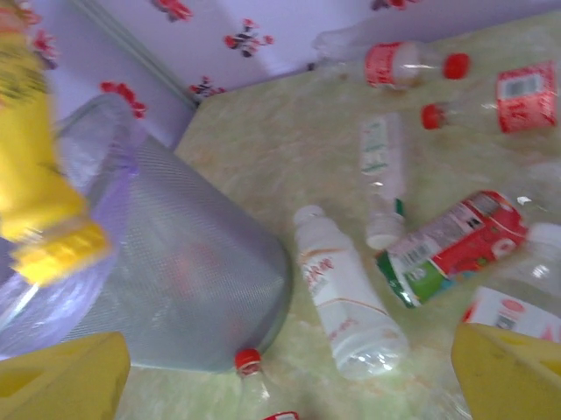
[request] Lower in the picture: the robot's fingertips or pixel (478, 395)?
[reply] pixel (478, 395)
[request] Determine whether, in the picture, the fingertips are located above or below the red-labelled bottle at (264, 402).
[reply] above
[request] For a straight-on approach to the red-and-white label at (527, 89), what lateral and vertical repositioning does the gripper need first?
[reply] 0.229 m right, then 0.042 m up
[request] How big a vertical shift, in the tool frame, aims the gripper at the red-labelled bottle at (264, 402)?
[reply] 0.286 m down
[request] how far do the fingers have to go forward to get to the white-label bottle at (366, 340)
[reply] 0.148 m
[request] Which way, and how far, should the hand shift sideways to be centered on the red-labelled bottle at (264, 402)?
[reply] 0.023 m left
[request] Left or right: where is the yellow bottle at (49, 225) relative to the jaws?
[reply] left
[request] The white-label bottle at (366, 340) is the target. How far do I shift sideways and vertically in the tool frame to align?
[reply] 0.070 m right, then 0.151 m down
